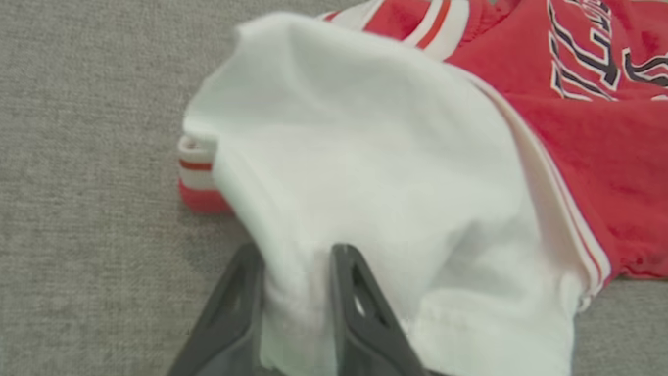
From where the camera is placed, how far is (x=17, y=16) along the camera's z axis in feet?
0.48

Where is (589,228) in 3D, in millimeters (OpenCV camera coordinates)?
(76, 12, 150)

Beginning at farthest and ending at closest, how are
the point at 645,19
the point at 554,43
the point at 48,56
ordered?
the point at 645,19 → the point at 554,43 → the point at 48,56

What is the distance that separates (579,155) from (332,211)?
101mm

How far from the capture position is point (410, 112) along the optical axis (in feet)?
0.41

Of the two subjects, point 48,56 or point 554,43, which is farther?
point 554,43

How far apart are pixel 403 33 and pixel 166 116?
101 millimetres

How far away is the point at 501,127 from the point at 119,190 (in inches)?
4.04

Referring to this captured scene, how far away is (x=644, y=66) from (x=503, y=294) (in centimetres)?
21.1

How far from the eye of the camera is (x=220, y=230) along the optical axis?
0.415 ft

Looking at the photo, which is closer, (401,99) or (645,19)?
(401,99)

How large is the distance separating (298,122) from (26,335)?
7.8 cm

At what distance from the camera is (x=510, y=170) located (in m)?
0.13

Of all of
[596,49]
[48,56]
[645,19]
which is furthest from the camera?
[645,19]

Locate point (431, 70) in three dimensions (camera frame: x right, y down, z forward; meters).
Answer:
(0.024, -0.029, 0.125)

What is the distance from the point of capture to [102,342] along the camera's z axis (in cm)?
9.8

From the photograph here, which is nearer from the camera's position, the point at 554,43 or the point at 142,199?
the point at 142,199

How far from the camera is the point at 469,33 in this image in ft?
0.66

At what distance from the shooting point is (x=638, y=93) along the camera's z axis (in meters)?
0.24

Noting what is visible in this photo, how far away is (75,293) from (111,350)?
1.6 centimetres

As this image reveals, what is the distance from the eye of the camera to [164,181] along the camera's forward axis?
5.08 inches

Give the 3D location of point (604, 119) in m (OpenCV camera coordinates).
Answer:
(0.089, -0.022, 0.169)

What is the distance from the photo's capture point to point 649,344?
0.535 ft
